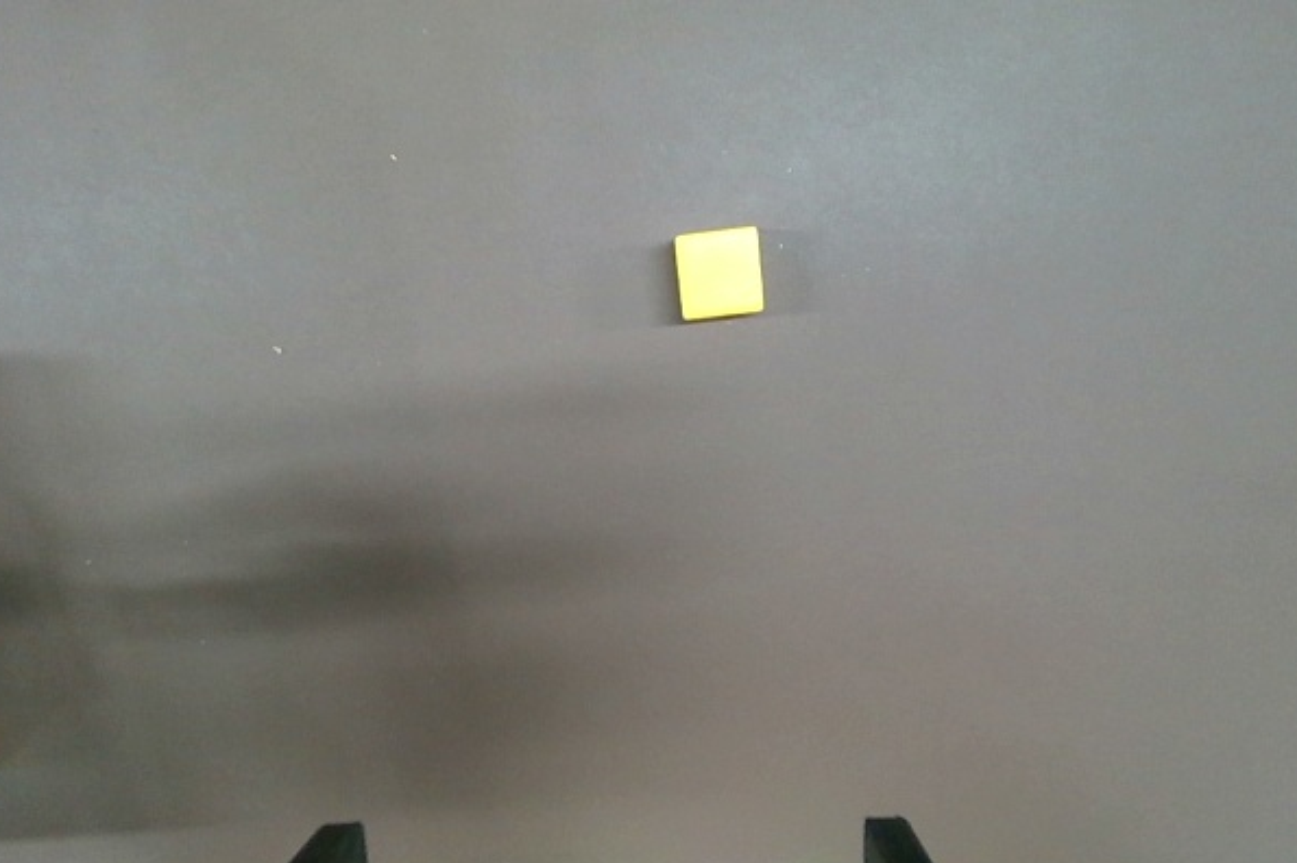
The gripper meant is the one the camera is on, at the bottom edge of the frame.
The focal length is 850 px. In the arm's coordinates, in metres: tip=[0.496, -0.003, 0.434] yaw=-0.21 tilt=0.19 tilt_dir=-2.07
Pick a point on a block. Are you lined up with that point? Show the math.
Block: pixel (716, 271)
Going straight down, the gripper lands at: (684, 427)
Offset right in the picture ≈ 0.021 m
Offset up in the picture ≈ 0.104 m
Picture right, in the arm's axes = (cos(yaw), sin(yaw)) = (cos(-0.21), sin(-0.21)) = (0.978, -0.208)
Picture up, in the arm's axes = (-sin(yaw), cos(yaw)) = (0.208, 0.978)
Move = offset right * picture right + offset up * picture up = 0.021 * (0.978, -0.208) + 0.104 * (0.208, 0.978) = (0.042, 0.097) m
Goal = tip + move = (0.496, -0.003) + (0.042, 0.097) = (0.538, 0.094) m
Length of the move = sqrt(0.042^2 + 0.097^2) = 0.106 m
Lined up (within 0.02 m)? 0.106 >= 0.02, so no
